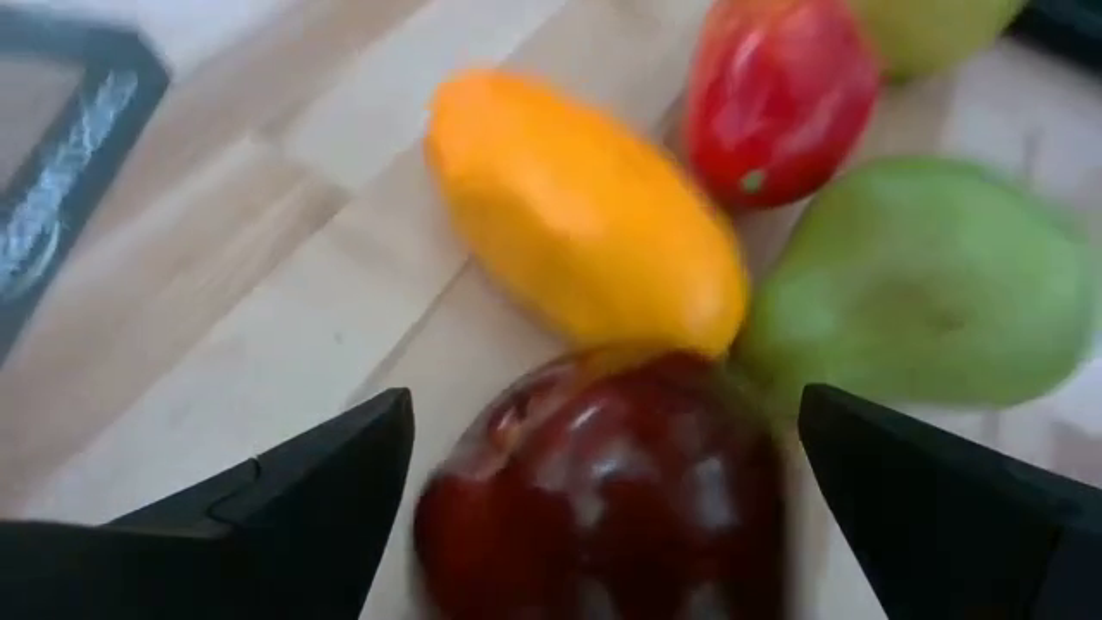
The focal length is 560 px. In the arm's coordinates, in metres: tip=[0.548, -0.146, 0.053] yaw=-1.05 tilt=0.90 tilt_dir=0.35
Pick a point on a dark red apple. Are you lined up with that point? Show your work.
Dark red apple: at (603, 502)
Spot straight below the gripper: (607, 412)
Error right in the image ≈ -0.006 m
Error up in the image ≈ -0.020 m
Image right, in the arm's axes = (cos(yaw), sin(yaw)) = (cos(-1.05), sin(-1.05)) = (0.498, -0.867)
Image up, in the arm's axes = (-sin(yaw), cos(yaw)) = (0.867, 0.498)
Move = error right × image right + error up × image up = -0.006 × (0.498, -0.867) + (-0.020) × (0.867, 0.498) = (-0.020, -0.005) m
Target = tip + move = (0.548, -0.146) + (-0.020, -0.005) = (0.528, -0.151) m
Length of the move = √((-0.020)² + (-0.005)²) = 0.021 m
Lined up (within 0.02 m)? 0.021 ≥ 0.02, so no
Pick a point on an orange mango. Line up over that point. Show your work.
Orange mango: at (577, 207)
Spot straight below the gripper: (607, 412)
Error right in the image ≈ -0.005 m
Error up in the image ≈ 0.054 m
Image right, in the arm's axes = (cos(yaw), sin(yaw)) = (cos(-1.05), sin(-1.05)) = (0.498, -0.867)
Image up, in the arm's axes = (-sin(yaw), cos(yaw)) = (0.867, 0.498)
Move = error right × image right + error up × image up = -0.005 × (0.498, -0.867) + 0.054 × (0.867, 0.498) = (0.044, 0.031) m
Target = tip + move = (0.548, -0.146) + (0.044, 0.031) = (0.592, -0.115) m
Length of the move = √(0.044² + 0.031²) = 0.054 m
Lined up before moving (within 0.02 m)? 0.054 ≥ 0.02, so no
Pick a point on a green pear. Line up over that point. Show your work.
Green pear: at (922, 278)
Spot straight below the gripper: (607, 412)
Error right in the image ≈ 0.075 m
Error up in the image ≈ 0.034 m
Image right, in the arm's axes = (cos(yaw), sin(yaw)) = (cos(-1.05), sin(-1.05)) = (0.498, -0.867)
Image up, in the arm's axes = (-sin(yaw), cos(yaw)) = (0.867, 0.498)
Move = error right × image right + error up × image up = 0.075 × (0.498, -0.867) + 0.034 × (0.867, 0.498) = (0.067, -0.048) m
Target = tip + move = (0.548, -0.146) + (0.067, -0.048) = (0.615, -0.194) m
Length of the move = √(0.067² + (-0.048)²) = 0.082 m
Lined up before moving (within 0.02 m)? 0.082 ≥ 0.02, so no
